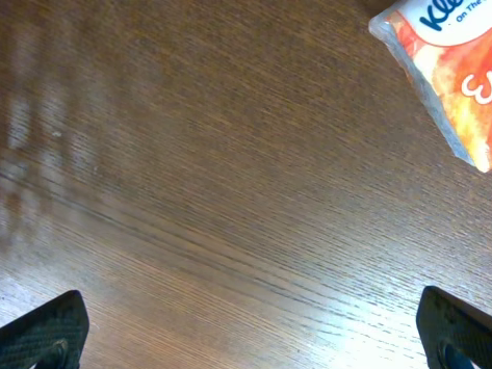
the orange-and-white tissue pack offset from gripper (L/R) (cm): 8.2 to the right
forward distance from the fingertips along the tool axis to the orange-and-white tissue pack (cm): 5.4
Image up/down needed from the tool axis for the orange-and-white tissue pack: up
